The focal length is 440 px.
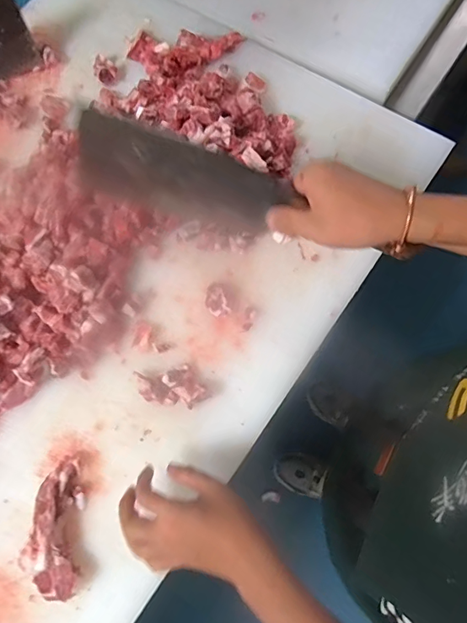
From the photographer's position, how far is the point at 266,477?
1.25m

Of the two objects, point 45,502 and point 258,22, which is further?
point 258,22

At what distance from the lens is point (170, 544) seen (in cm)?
44.3

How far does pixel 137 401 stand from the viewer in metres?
0.58

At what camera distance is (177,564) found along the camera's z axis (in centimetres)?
45.5

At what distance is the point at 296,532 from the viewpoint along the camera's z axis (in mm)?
1193

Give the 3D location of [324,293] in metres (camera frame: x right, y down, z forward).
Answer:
(0.125, -0.024, 0.600)

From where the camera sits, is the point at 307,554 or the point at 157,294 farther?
the point at 307,554

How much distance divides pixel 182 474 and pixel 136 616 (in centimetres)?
19.0

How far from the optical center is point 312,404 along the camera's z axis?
1301 millimetres

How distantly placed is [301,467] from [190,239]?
2.844 feet

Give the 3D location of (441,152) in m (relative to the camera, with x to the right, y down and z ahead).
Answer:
(0.319, -0.243, 0.669)

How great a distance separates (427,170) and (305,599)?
59.8cm

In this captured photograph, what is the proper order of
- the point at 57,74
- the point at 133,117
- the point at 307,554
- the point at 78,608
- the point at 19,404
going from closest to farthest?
the point at 78,608 < the point at 19,404 < the point at 133,117 < the point at 57,74 < the point at 307,554

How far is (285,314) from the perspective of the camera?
1.967 feet

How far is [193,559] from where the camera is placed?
446 mm

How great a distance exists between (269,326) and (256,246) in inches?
4.71

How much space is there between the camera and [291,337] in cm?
59.1

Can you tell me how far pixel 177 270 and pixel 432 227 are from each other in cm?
35.7

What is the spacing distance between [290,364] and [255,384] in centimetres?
5.3

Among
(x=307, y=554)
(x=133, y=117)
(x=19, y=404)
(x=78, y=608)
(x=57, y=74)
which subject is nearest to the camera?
(x=78, y=608)

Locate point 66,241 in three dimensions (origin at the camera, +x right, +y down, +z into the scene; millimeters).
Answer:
(-228, -96, 597)

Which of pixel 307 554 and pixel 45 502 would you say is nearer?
pixel 45 502
